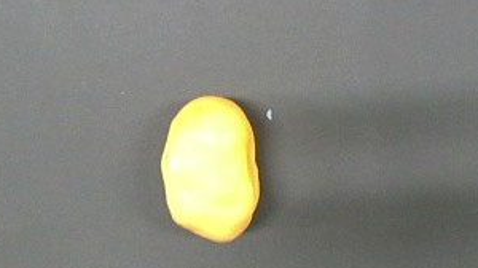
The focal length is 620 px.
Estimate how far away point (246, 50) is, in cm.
41.1
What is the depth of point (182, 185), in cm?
37.9
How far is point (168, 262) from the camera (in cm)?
43.8
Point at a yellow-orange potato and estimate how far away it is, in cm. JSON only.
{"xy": [214, 169], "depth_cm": 37.4}
